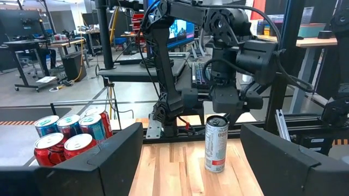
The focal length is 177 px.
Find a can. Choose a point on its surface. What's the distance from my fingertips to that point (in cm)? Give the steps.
Where the fingertips would meet: pixel (192, 130), depth ≈ 11.0 cm
Can: pixel (217, 143), depth ≈ 44.4 cm
Ahead = object depth − fingertip depth = 44.4 − 11.0 = 33.4 cm
Right of the fingertips ≈ 9.3 cm
Down from the fingertips ≈ 9.3 cm
Distance = √(ahead² + right² + down²) = √(33.4² + 9.3² + 9.3²) = 35.9 cm
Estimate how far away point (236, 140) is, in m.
0.613
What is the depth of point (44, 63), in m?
3.898
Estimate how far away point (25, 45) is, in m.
3.326
